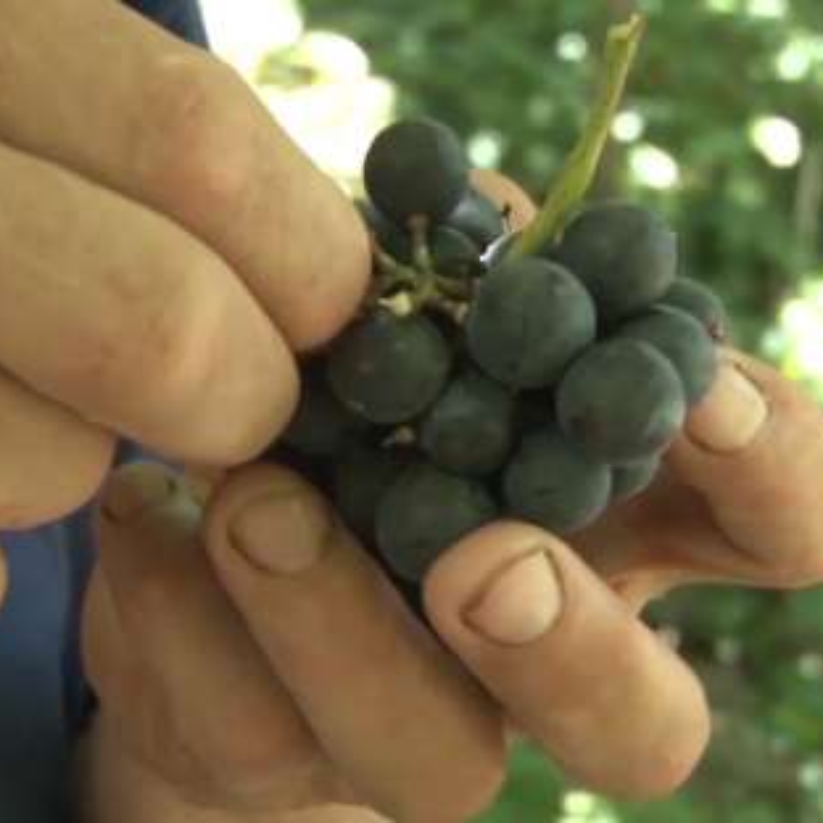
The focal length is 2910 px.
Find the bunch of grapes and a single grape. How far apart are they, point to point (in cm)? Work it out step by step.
Bunch of grapes: at (494, 362), depth ~ 35.8 cm
Single grape: at (528, 323), depth ~ 35.1 cm
Difference in the image plane ~ 0.6 cm
Depth difference = 35.8 - 35.1 = 0.7 cm
Straight-line distance = sqrt(difference in the image plane**2 + depth difference**2) = sqrt(0.6**2 + 0.7**2) = 0.9 cm
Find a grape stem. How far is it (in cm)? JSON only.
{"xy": [589, 141], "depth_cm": 35.6}
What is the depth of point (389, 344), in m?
0.352
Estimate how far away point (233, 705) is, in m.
0.376
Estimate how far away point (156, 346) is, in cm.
31.5
